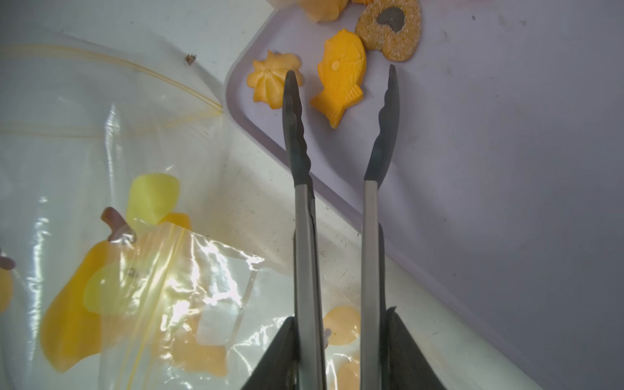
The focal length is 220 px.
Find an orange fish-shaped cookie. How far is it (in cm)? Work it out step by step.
Location: (343, 64)
Edges: (319, 74), (361, 83)
Size in pixels = √((361 − 319)² + (83 − 74)²) = 43 px
Actual size ≈ 3.3 cm
Distance from the camera = focal length × actual size ÷ size in pixels = 220 × 3.3 ÷ 43 = 16.9 cm
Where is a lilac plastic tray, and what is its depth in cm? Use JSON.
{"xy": [501, 197], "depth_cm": 15.2}
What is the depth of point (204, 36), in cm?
19.2
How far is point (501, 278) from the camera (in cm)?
14.8
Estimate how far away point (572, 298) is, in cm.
14.2
